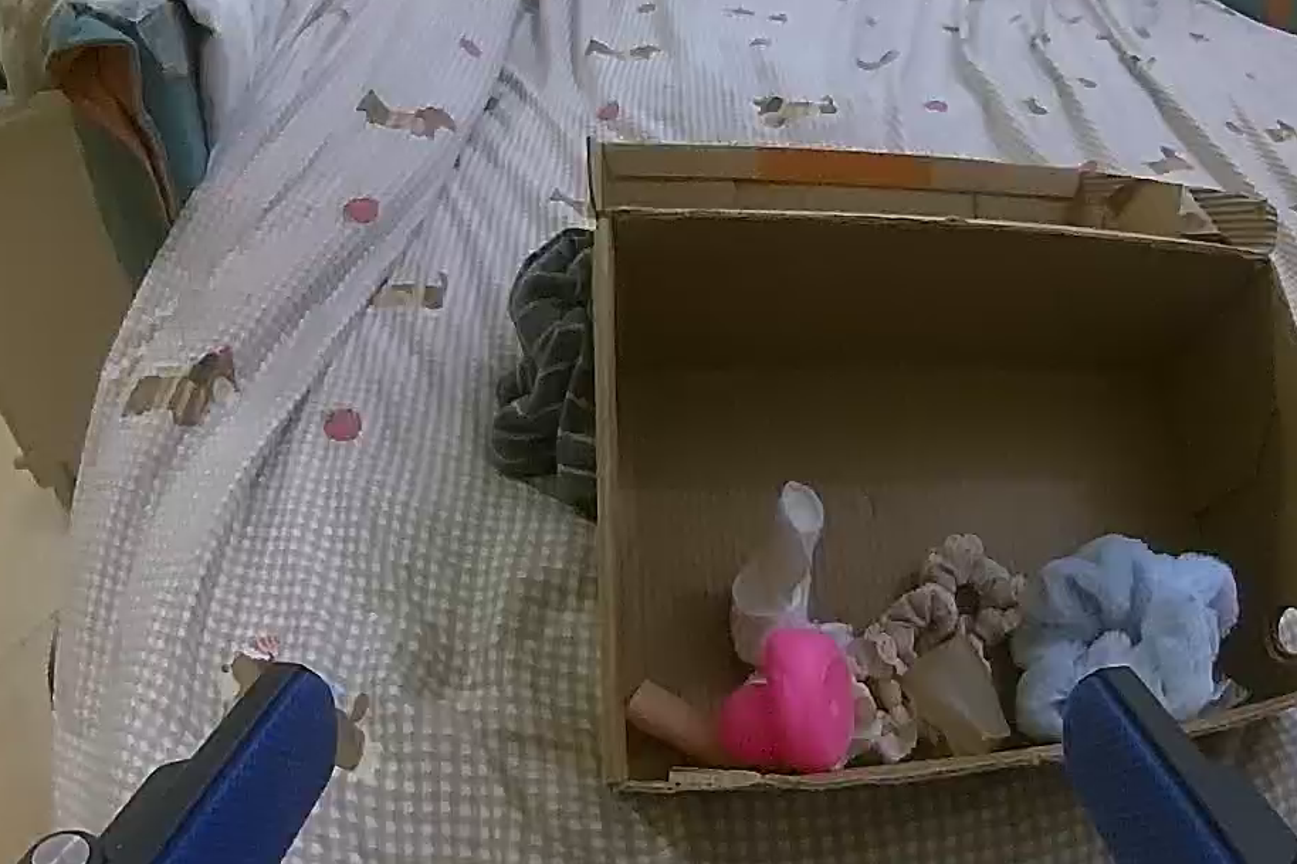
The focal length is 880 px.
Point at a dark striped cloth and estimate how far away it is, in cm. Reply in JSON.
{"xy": [548, 365], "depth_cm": 39.0}
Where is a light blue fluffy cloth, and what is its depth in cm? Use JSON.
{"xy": [1130, 620], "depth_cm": 29.7}
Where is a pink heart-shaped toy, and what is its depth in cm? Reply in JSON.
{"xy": [796, 720], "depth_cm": 26.1}
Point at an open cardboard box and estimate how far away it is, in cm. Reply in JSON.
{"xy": [938, 315], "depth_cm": 35.2}
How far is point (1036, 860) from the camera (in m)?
0.265
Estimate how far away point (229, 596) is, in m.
0.334
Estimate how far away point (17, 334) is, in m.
0.699
